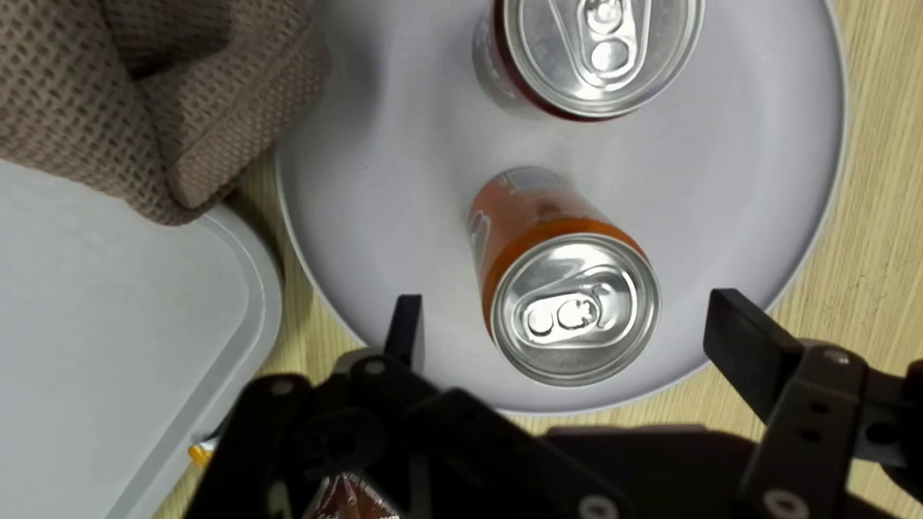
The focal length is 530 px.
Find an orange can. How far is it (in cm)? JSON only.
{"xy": [559, 277], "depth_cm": 16.3}
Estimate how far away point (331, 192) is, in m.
0.248
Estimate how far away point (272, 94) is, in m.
0.193
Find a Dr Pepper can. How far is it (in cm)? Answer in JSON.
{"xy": [602, 58], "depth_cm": 14.2}
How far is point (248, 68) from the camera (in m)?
0.190
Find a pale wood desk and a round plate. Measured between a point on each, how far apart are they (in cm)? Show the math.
Pale wood desk: at (883, 181), depth ≈ 27.1 cm
Round plate: at (404, 262), depth ≈ 26.4 cm
Offset in the image plane ≈ 24.9 cm
Depth offset = 27.1 − 26.4 = 0.7 cm
Distance = √(offset in the image plane² + depth offset²) = √(24.9² + 0.7²) = 24.9 cm
